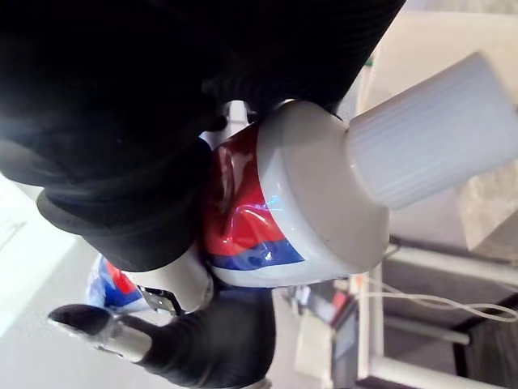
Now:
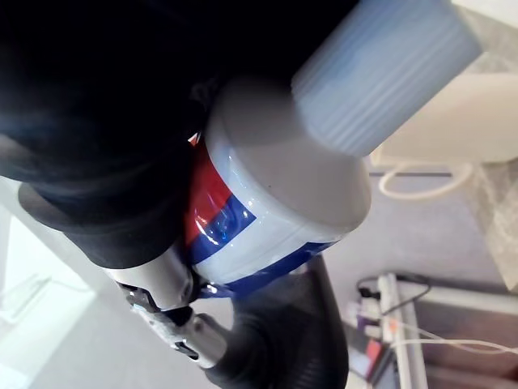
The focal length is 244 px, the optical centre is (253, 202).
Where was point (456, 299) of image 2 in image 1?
[421, 259]
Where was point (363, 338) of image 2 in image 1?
[331, 290]
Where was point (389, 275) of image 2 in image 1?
hidden
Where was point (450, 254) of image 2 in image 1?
[422, 218]
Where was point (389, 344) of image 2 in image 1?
[354, 295]
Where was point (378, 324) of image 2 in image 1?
[346, 278]
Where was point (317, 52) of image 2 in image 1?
moved
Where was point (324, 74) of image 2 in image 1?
moved
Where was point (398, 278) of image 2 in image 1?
hidden
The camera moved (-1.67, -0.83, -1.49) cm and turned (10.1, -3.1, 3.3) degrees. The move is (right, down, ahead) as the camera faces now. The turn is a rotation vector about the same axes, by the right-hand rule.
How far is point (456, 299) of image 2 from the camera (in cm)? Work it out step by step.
Same point in image 1: (421, 259)
Lens distortion: small
With the camera's turn undone = (421, 259) rotated by (-10.1, 3.1, -3.3) degrees = (456, 299)
Shift in x = 456 - 456 = 0 px, too small to triangulate
Depth ~ 78.7 cm
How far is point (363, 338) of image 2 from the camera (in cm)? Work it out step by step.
Same point in image 1: (331, 290)
Lens distortion: small
With the camera's turn undone = (331, 290) rotated by (-10.1, 3.1, -3.3) degrees = (360, 339)
Shift in x = 360 - 363 = -3 px, too small to triangulate
Depth ~ 82.1 cm
